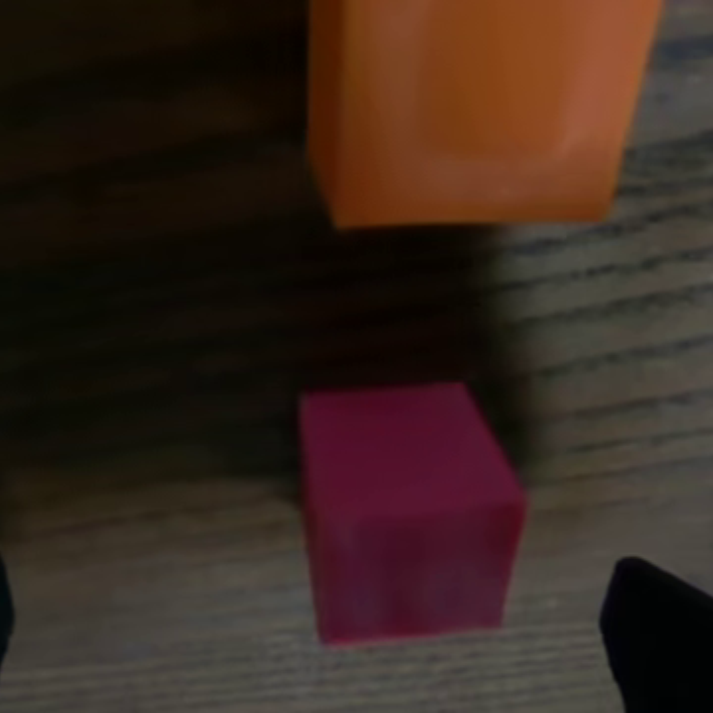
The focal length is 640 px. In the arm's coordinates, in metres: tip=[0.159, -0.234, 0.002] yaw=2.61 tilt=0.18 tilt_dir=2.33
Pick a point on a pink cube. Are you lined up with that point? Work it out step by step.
Pink cube: at (410, 508)
Spot straight below the gripper: (290, 521)
Offset right in the image ≈ 0.012 m
Offset up in the image ≈ 0.025 m
Image right, in the arm's axes = (cos(yaw), sin(yaw)) = (cos(2.61), sin(2.61)) = (-0.862, 0.507)
Image up, in the arm's axes = (-sin(yaw), cos(yaw)) = (-0.507, -0.862)
Move = offset right × image right + offset up × image up = 0.012 × (-0.862, 0.507) + 0.025 × (-0.507, -0.862) = (-0.023, -0.015) m
New position = tip + move = (0.159, -0.234) + (-0.023, -0.015) = (0.136, -0.249) m
Distance to move = √((-0.023)² + (-0.015)²) = 0.027 m
Lined up (within 0.02 m)? 0.027 ≥ 0.02, so no
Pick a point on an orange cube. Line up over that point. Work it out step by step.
Orange cube: at (482, 107)
Spot straight below the gripper: (290, 521)
Offset right in the image ≈ 0.014 m
Offset up in the image ≈ 0.071 m
Image right, in the arm's axes = (cos(yaw), sin(yaw)) = (cos(2.61), sin(2.61)) = (-0.862, 0.507)
Image up, in the arm's axes = (-sin(yaw), cos(yaw)) = (-0.507, -0.862)
Move = offset right × image right + offset up × image up = 0.014 × (-0.862, 0.507) + 0.071 × (-0.507, -0.862) = (-0.048, -0.054) m
New position = tip + move = (0.159, -0.234) + (-0.048, -0.054) = (0.111, -0.288) m
Distance to move = √((-0.048)² + (-0.054)²) = 0.072 m
Lined up to begin with (within 0.02 m)? 0.072 ≥ 0.02, so no
